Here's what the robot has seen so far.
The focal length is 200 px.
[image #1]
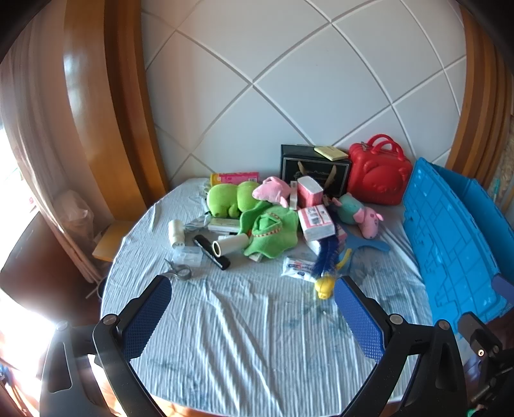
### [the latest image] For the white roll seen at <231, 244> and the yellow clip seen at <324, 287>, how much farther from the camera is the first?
Depth difference is 4.1 inches.

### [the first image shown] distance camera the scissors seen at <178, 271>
Somewhere near 21.7 inches.

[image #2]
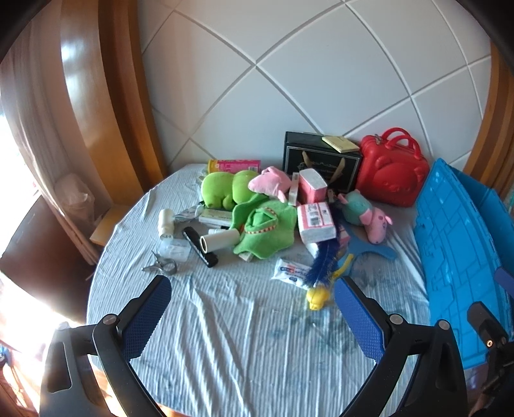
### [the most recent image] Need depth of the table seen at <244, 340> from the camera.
It's about 15.4 inches away.

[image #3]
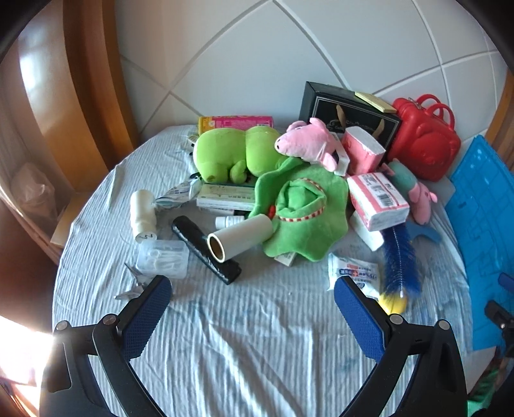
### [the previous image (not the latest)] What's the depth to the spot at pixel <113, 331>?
I'd say 2.2 inches.

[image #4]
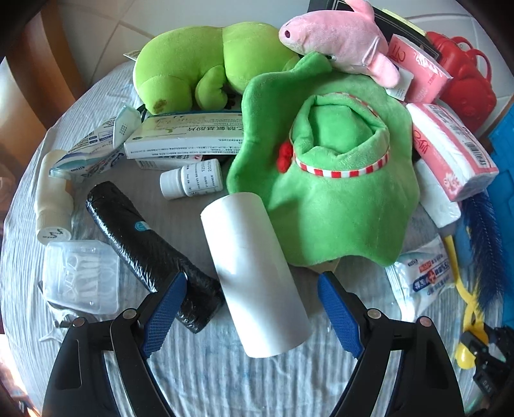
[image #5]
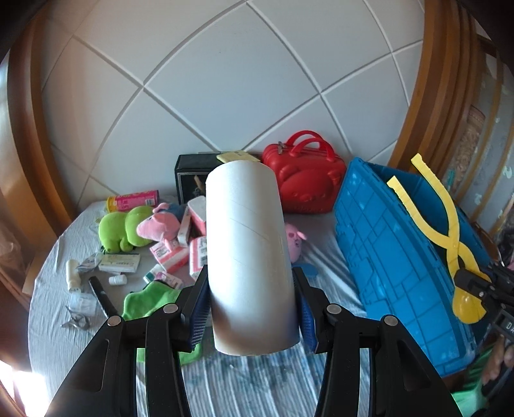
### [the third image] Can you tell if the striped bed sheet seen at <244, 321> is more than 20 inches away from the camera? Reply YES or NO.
NO.

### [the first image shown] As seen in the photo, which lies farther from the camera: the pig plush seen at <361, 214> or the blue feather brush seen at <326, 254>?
the pig plush

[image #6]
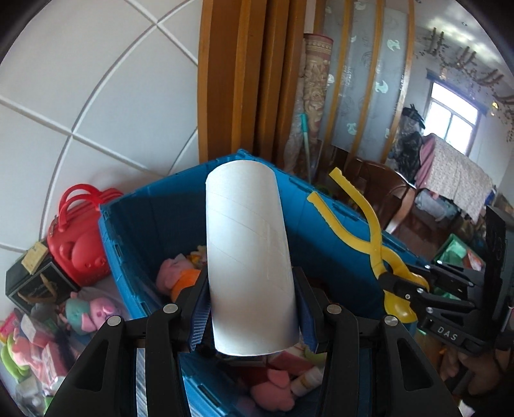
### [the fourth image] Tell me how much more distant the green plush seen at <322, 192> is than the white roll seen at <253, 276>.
Just about 0.8 inches.

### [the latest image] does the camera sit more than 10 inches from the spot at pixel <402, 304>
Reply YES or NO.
NO.

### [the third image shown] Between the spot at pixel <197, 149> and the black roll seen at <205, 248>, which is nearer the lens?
The black roll seen at <205, 248> is closer to the camera.

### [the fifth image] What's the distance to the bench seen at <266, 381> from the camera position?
It's 13.0 inches away.

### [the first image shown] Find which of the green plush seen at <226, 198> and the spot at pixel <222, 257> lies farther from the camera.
Farther: the green plush seen at <226, 198>

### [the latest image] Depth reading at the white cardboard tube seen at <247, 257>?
About 3.4 inches from the camera.

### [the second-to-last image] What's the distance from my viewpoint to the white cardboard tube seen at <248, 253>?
Its depth is about 3.5 inches.

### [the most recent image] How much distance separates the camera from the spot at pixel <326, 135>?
Looks like 49.4 inches.

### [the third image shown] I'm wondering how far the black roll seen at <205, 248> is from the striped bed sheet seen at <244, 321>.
5.1 inches

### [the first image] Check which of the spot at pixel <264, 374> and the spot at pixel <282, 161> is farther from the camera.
That's the spot at pixel <282, 161>.

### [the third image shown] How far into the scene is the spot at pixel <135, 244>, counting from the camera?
It's roughly 13.3 inches from the lens.

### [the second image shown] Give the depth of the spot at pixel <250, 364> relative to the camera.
Maybe 13.8 inches.

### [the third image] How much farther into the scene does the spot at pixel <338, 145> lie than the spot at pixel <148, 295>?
Close to 11.3 inches.

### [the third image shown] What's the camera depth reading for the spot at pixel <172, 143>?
Approximately 20.6 inches.

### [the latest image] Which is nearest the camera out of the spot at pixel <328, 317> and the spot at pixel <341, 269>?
The spot at pixel <328, 317>, it seems.

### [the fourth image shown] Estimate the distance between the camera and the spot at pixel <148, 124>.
Depth: 6.3 inches.

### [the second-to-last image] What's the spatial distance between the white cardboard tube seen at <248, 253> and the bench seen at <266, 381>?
roughly 16.6 inches

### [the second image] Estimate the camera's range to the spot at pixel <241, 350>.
Around 14.7 inches.

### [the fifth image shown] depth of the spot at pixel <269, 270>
Roughly 3.4 inches.

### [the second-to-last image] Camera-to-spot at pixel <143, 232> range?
Roughly 18.0 inches from the viewpoint.

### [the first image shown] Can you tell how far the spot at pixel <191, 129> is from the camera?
31.0 inches or so.

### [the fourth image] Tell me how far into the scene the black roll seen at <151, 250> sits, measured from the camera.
Around 5.0 inches.

